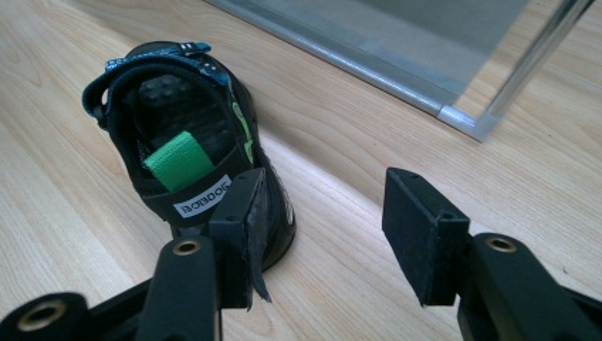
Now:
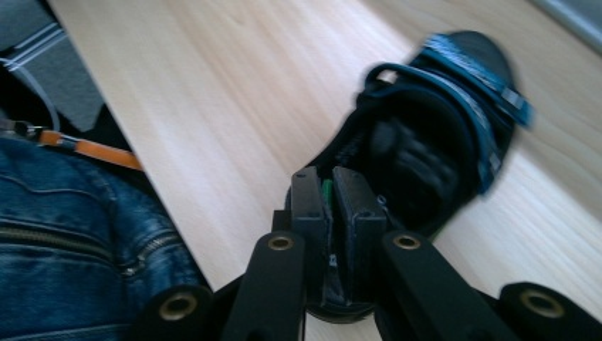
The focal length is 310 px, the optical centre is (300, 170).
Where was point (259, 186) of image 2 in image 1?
[37, 215]
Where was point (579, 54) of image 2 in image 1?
[305, 59]
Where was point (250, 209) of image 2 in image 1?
[25, 238]
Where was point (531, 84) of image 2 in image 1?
[272, 85]
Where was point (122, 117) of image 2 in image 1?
out of view
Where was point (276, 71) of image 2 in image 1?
[66, 116]
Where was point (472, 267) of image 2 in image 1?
hidden
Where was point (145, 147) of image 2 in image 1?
out of view
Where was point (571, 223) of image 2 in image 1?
[308, 180]
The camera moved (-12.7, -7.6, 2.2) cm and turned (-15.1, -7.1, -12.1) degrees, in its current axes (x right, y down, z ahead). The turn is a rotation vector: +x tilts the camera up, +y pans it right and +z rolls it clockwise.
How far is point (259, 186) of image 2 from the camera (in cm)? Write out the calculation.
Match in image 1: (37, 215)
Lens distortion: small
Corrected for the turn = (37, 215) rotated by (15.1, 7.1, 12.1) degrees = (98, 85)
Disparity in x = 98 - 259 = -161 px
Pixels from centre = 98 - 300 = -202 px
Depth = (focal length * move right - pixels from centre * move ahead) / disparity = (310 * (-12.7) - (-202) * 2.2) / (-161) = (-3937 - (-444.4)) / (-161) = -3492.6 / (-161) = 21.7 cm
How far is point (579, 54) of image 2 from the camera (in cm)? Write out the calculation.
Match in image 1: (305, 59)
Lens distortion: small
Corrected for the turn = (305, 59) rotated by (15.1, 7.1, 12.1) degrees = (384, -39)
Disparity in x = 384 - 579 = -195 px
Pixels from centre = 384 - 300 = 84 px
Depth = (focal length * move right - pixels from centre * move ahead) / disparity = (310 * (-12.7) - 84 * 2.2) / (-195) = (-3937 - 184.8) / (-195) = -4121.8 / (-195) = 21.1 cm
